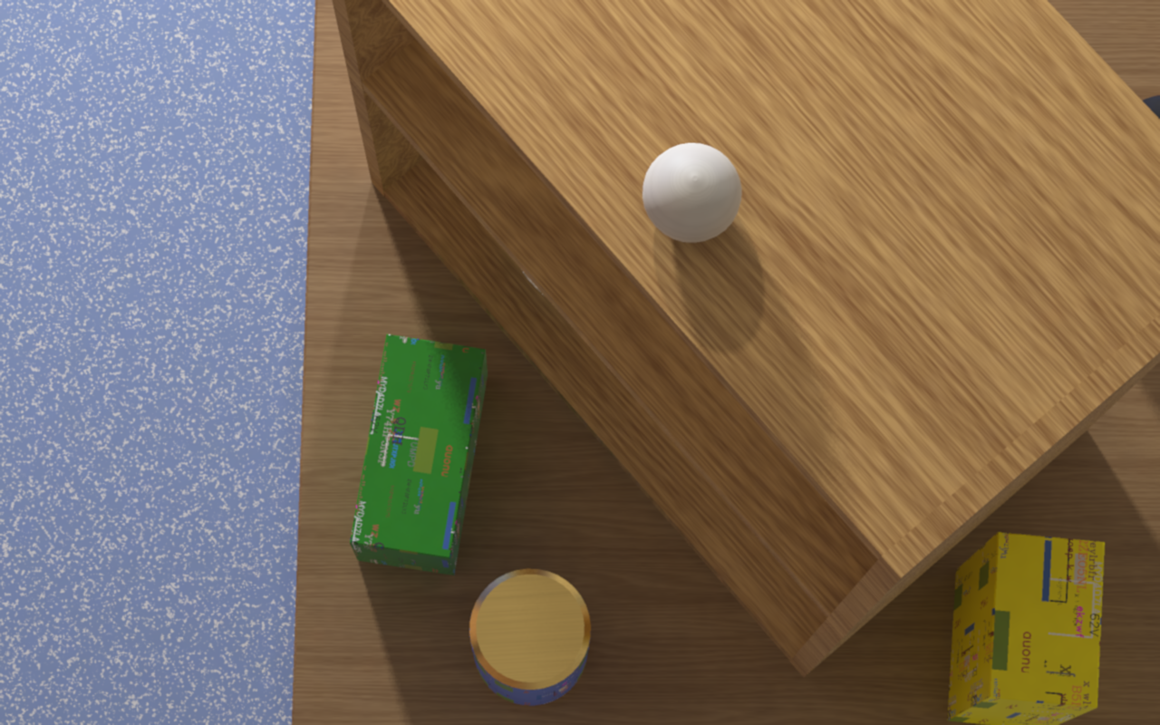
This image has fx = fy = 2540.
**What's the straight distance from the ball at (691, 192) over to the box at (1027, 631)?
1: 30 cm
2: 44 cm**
2

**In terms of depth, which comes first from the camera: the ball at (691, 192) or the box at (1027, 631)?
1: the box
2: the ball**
2

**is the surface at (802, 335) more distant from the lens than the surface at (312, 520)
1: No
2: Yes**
1

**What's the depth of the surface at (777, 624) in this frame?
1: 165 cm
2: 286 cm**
1

